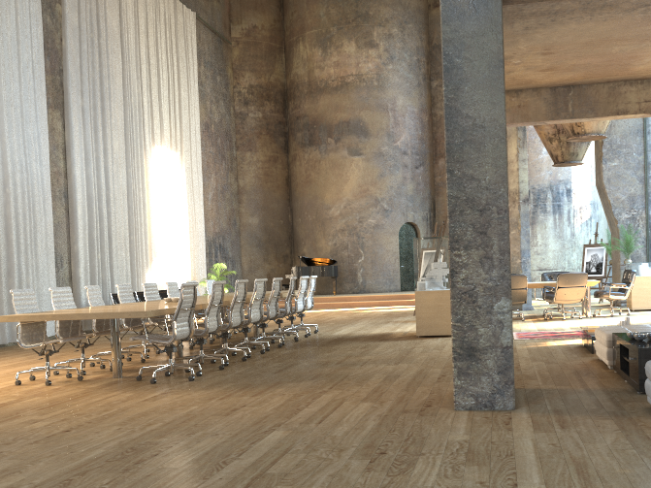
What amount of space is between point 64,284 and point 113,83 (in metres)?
5.03

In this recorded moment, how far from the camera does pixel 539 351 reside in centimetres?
1026

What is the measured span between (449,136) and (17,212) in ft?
35.9

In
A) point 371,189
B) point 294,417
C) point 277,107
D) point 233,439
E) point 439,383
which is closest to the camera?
point 233,439

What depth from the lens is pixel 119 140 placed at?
19647 mm

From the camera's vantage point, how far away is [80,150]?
17.7m

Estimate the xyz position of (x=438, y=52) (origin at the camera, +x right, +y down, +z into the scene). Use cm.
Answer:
(382, -644, 2944)

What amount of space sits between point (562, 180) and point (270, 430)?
22635 mm

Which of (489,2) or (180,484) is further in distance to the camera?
(489,2)

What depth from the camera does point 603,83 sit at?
1352 cm

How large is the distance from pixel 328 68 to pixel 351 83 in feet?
3.13

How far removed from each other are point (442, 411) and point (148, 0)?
18.0m

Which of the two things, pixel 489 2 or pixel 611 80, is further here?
pixel 611 80

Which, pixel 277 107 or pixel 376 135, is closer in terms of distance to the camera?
pixel 376 135

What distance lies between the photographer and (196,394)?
25.4ft

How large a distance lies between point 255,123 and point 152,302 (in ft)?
60.1

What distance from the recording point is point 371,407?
656cm

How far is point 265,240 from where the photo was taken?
2921cm

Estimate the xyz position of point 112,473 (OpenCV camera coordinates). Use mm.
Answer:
(-1183, 1274, 4655)

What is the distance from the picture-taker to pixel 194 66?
24907 millimetres

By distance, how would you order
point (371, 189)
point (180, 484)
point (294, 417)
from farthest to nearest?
point (371, 189) > point (294, 417) > point (180, 484)

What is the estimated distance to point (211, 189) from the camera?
2627 cm

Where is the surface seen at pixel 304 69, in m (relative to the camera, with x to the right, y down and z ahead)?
(-0.70, -5.76, 28.84)
